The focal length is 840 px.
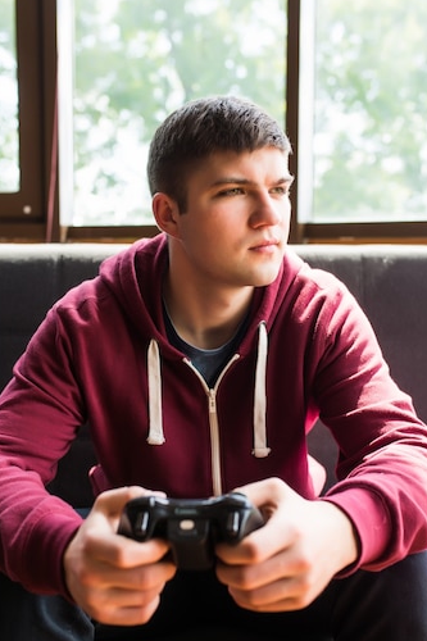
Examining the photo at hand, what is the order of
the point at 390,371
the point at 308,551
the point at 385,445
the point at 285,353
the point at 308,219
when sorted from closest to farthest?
the point at 308,551 → the point at 385,445 → the point at 285,353 → the point at 390,371 → the point at 308,219

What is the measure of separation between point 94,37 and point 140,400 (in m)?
1.46

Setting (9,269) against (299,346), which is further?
(9,269)

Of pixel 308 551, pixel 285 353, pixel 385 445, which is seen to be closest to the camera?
pixel 308 551

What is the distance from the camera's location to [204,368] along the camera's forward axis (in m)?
1.27

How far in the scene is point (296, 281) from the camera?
129 cm

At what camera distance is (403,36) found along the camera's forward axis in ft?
7.13

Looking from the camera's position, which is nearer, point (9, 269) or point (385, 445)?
point (385, 445)

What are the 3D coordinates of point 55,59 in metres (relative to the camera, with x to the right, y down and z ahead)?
(-0.42, -0.70, 2.26)

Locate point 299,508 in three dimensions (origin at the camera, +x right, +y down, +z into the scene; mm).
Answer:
(84, 184, 815)

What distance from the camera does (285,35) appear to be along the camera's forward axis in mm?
2189

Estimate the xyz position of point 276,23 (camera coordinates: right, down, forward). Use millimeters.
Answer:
(165, -779, 2225)

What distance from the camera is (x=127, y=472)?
126 cm

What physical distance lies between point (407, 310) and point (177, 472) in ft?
1.99

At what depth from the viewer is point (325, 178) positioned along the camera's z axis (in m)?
2.25

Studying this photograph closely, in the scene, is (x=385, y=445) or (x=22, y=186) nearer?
(x=385, y=445)

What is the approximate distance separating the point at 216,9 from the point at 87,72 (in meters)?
0.40

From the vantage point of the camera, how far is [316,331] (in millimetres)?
1218

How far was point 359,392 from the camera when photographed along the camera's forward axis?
3.72 ft

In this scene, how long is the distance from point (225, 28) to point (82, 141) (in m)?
0.50

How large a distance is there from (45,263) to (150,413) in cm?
55

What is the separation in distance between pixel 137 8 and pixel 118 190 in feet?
1.63

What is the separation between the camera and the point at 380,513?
35.5 inches
